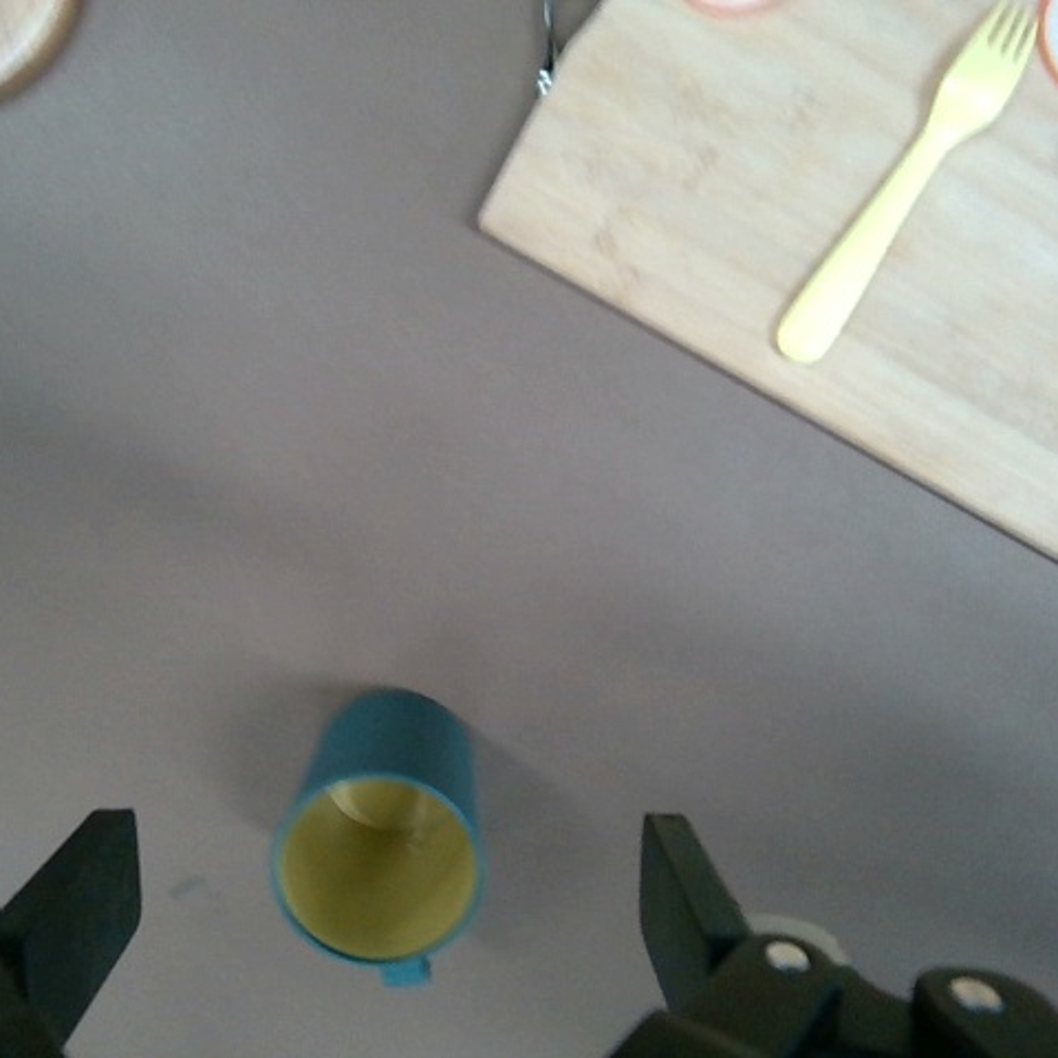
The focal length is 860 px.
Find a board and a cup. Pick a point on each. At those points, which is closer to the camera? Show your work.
Board: pixel (876, 287), depth ≈ 36.0 cm
Cup: pixel (378, 851), depth ≈ 40.8 cm
Depths: 36.0 < 40.8
Answer: board
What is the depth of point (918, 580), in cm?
40.0
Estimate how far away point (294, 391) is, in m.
0.388
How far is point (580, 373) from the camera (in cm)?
38.5
